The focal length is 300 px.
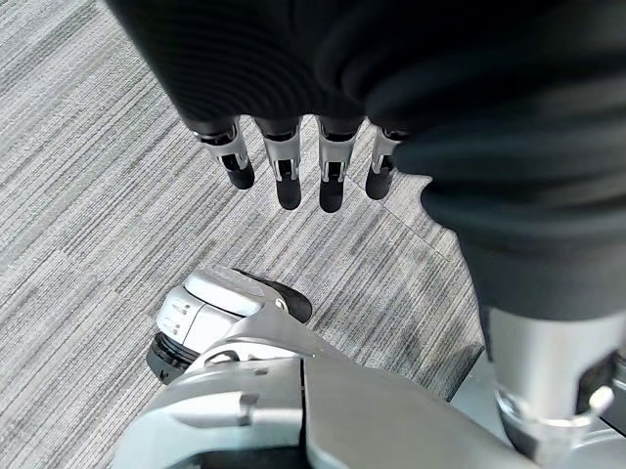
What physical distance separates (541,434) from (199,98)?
0.120m

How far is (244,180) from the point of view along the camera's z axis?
0.177 metres

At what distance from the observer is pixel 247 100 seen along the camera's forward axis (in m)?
0.085

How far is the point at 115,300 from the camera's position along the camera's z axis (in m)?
0.526

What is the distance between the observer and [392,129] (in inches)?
2.79

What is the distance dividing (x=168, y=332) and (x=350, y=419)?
0.728 feet

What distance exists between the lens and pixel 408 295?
61.5 centimetres

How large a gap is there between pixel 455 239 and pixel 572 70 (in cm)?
65.4

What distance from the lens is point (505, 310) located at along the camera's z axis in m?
0.062

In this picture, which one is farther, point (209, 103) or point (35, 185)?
point (35, 185)

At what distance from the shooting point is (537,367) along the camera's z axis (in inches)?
2.49

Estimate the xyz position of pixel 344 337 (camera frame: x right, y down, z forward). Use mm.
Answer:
(46, 162, 583)

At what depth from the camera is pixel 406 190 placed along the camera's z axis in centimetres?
63.5

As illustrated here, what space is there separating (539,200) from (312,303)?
0.542 meters

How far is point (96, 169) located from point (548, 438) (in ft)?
2.223

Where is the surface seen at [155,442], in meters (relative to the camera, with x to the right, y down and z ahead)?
(-0.050, 0.058, 0.093)

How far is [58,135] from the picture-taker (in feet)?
1.747

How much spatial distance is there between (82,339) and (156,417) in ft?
1.807

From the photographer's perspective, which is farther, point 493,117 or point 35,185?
point 35,185

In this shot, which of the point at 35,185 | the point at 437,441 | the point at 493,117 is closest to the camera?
the point at 493,117

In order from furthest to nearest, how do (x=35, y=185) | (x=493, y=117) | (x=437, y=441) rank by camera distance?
(x=35, y=185), (x=437, y=441), (x=493, y=117)

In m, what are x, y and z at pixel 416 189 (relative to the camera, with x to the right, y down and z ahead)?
(0.201, -0.136, 0.639)

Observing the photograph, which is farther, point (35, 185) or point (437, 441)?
point (35, 185)
